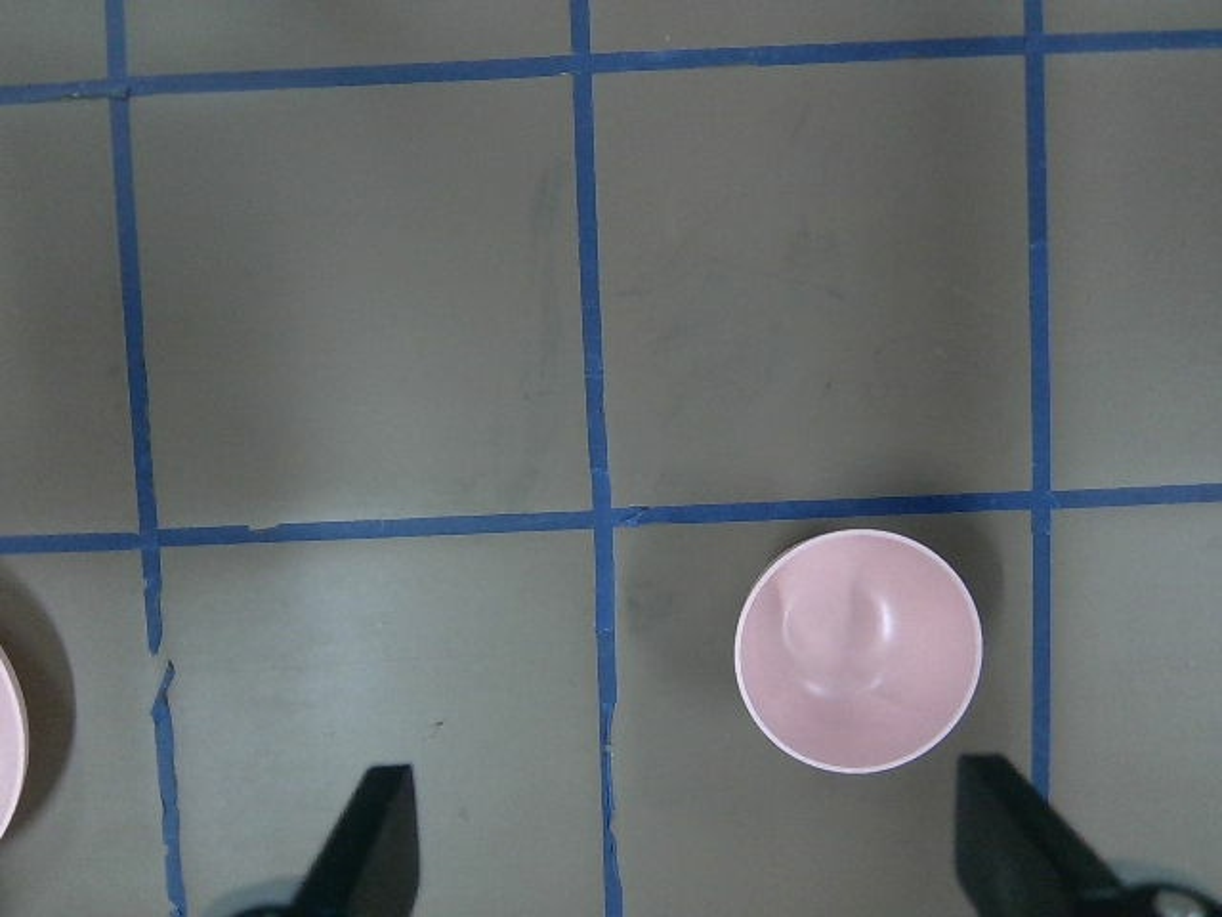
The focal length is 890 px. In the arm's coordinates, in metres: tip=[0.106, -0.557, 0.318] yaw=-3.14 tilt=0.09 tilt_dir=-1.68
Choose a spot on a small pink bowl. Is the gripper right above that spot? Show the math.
Small pink bowl: at (860, 648)
Going straight down, the gripper lands at: (637, 563)
Gap right in the image ≈ 0.118 m
Gap up in the image ≈ -0.048 m
Image right, in the arm's axes = (cos(yaw), sin(yaw)) = (cos(-3.14), sin(-3.14)) = (-1.000, -0.002)
Image up, in the arm's axes = (-sin(yaw), cos(yaw)) = (0.002, -1.000)
Move = gap right × image right + gap up × image up = 0.118 × (-1.000, -0.002) + (-0.048) × (0.002, -1.000) = (-0.118, 0.048) m
New position = tip + move = (0.106, -0.557) + (-0.118, 0.048) = (-0.012, -0.509) m
Distance to move = √((-0.118)² + 0.048²) = 0.127 m
Lined up (within 0.02 m)? 0.127 ≥ 0.02, so no
